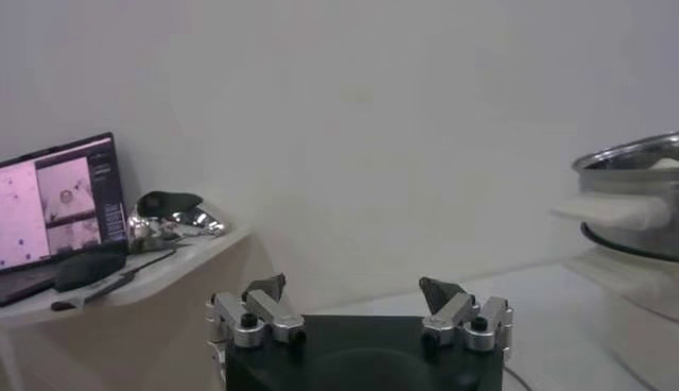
Input: Checking: how far is the spot at 128,69 from my camera right now in centimeters? Reply in plain English.
Output: 71.9 cm.
Input: I'm wondering how far the spot at 388,260 is from the spot at 128,69. [centimeters] Reply in plain English.
Output: About 66.6 cm, straight-line.
Input: Tell me whether the spot at 633,351 is closer to the camera than the spot at 264,252.
Output: yep
